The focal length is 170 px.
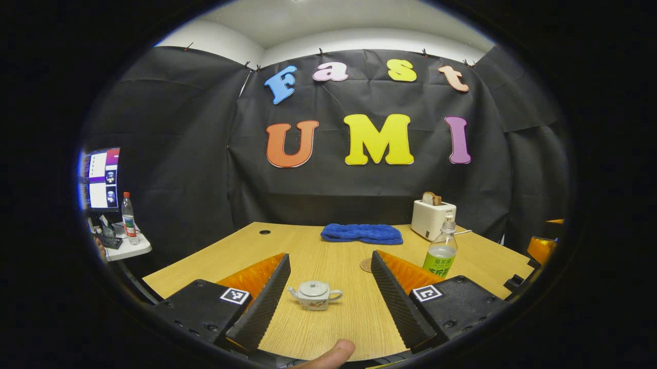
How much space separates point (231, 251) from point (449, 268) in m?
0.623

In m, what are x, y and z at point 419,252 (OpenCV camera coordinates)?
(0.312, 0.247, 0.452)

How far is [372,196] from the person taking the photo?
744 millimetres

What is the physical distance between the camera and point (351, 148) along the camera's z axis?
77.7 centimetres

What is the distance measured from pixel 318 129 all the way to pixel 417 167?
21.74 inches

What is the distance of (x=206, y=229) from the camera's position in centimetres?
71.5

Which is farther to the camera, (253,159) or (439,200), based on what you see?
(253,159)

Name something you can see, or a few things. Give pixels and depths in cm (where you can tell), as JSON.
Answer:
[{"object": "lidded teapot", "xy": [314, 295], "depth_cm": 21.3}, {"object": "square black-and-white marker", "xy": [235, 295], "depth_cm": 5.9}, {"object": "water bottle", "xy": [440, 250]}]

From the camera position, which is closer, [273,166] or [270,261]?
[270,261]

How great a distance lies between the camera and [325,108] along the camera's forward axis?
821 mm

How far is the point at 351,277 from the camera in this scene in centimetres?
36.3

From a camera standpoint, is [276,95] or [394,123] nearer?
[394,123]

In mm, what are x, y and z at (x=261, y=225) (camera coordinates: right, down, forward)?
(-348, 223, 789)

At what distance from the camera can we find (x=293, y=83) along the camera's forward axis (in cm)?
86.8

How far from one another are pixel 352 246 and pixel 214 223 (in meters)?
0.774

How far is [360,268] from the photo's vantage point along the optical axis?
0.404 m

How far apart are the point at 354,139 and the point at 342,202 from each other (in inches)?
14.15

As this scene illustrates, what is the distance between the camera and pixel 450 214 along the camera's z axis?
1.563 ft
